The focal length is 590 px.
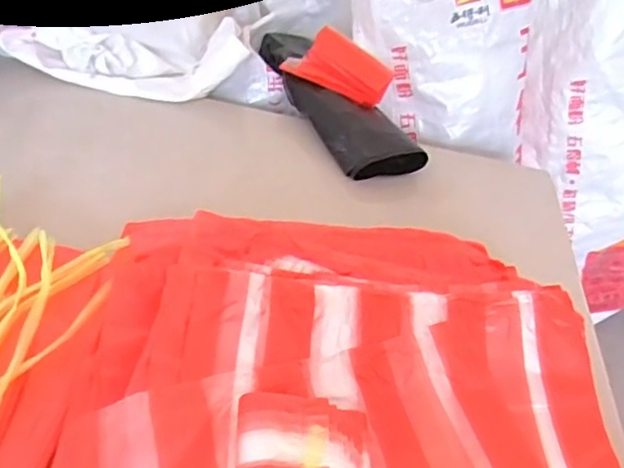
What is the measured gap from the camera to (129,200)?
62.8 centimetres

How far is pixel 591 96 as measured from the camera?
0.88 meters

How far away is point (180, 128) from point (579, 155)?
2.032 ft

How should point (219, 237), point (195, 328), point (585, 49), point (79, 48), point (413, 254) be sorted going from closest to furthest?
point (195, 328) → point (219, 237) → point (413, 254) → point (79, 48) → point (585, 49)

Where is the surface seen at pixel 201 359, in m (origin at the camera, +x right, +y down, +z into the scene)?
(-0.079, 0.089, 0.420)

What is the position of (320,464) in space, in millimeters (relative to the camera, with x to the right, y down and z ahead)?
(5, 141, 362)

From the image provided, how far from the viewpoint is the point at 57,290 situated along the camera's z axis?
491 millimetres

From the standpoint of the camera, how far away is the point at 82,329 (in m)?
0.46

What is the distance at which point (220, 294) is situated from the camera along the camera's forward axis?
44.2cm

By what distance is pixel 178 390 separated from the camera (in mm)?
404

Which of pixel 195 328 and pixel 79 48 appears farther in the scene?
pixel 79 48

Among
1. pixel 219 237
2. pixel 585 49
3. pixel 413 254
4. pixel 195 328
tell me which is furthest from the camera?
pixel 585 49

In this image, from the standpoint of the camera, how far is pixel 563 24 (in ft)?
2.88

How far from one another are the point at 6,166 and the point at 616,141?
2.765 feet

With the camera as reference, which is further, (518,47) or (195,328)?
(518,47)

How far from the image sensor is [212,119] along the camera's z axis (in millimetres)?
790

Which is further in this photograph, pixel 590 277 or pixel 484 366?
pixel 590 277

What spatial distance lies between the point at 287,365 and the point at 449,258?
0.716 feet

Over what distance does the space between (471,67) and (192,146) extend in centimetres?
39.6

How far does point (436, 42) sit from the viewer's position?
799mm

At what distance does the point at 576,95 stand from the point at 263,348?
0.70m

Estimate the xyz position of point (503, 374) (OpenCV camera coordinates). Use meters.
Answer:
(0.148, 0.109, 0.458)

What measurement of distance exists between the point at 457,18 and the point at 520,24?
0.288 ft
